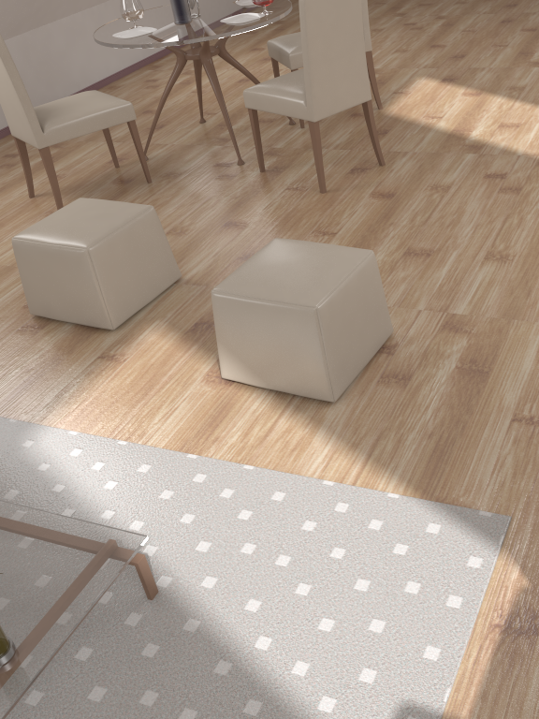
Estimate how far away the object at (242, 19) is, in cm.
473.8
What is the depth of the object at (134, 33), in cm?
474.7
